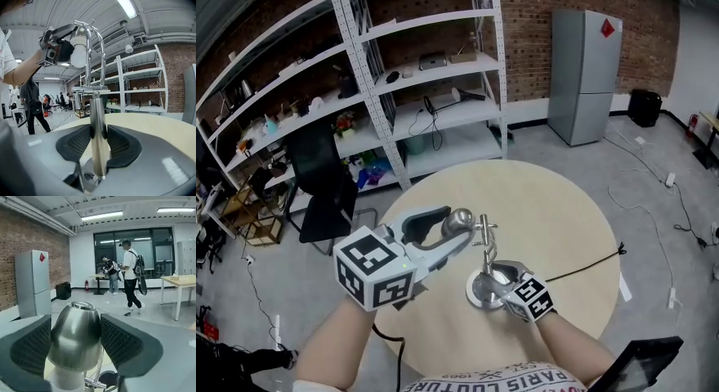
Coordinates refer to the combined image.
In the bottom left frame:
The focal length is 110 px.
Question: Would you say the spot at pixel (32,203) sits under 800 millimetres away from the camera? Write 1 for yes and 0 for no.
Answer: 0

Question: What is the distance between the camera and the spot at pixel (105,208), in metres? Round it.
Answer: I'd say 2.60 metres.

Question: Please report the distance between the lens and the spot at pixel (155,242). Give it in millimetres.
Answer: It's roughly 4102 millimetres from the lens.

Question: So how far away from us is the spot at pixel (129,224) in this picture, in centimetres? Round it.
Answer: 373 centimetres.

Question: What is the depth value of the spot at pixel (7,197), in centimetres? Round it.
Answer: The camera is 88 centimetres from the spot at pixel (7,197).

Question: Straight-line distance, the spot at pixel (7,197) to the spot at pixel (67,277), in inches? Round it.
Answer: It comes to 141 inches.

